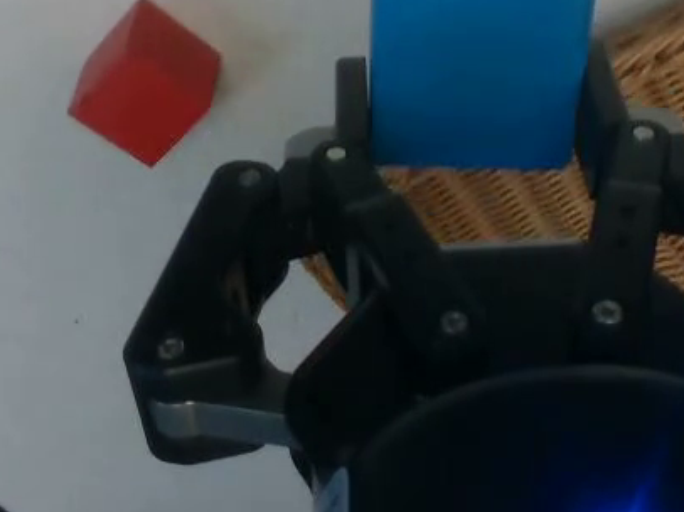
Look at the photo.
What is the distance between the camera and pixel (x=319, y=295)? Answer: 62.9 centimeters.
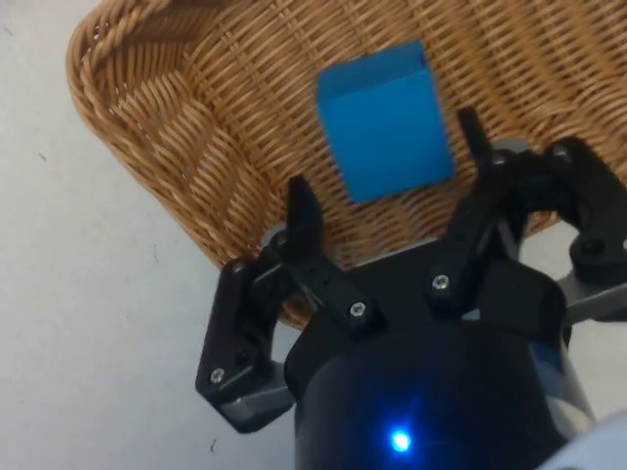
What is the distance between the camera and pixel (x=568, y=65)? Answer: 29.1 centimeters.
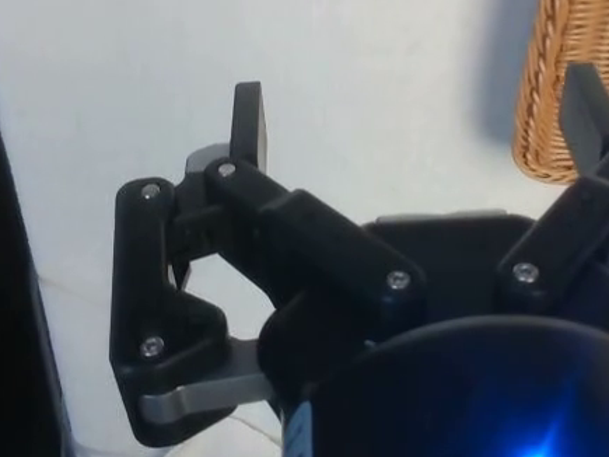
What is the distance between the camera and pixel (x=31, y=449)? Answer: 124.1 centimeters.
